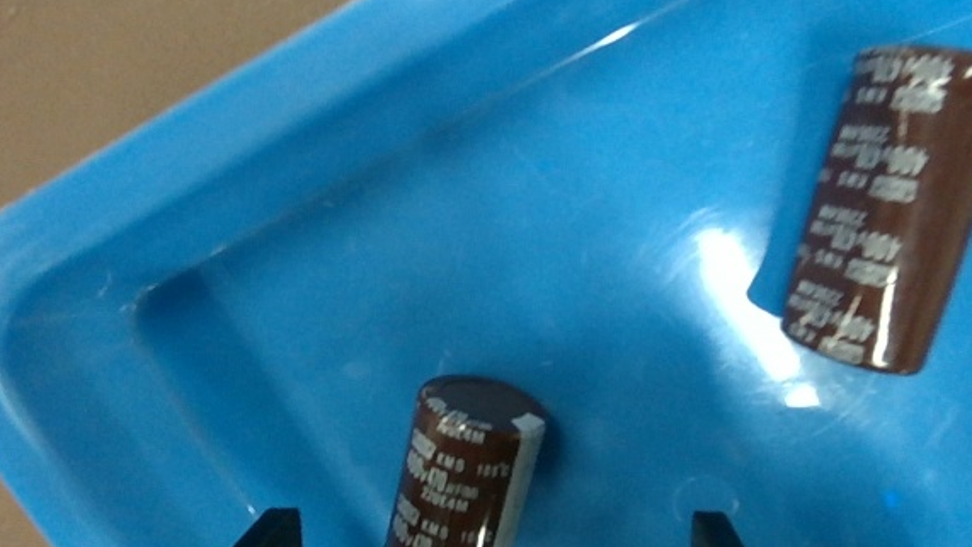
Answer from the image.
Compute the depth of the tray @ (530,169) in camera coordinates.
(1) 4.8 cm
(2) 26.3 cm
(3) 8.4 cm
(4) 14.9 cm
4
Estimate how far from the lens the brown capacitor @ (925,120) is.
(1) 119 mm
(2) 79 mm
1
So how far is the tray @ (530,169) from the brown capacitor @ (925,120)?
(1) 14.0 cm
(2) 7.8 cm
2
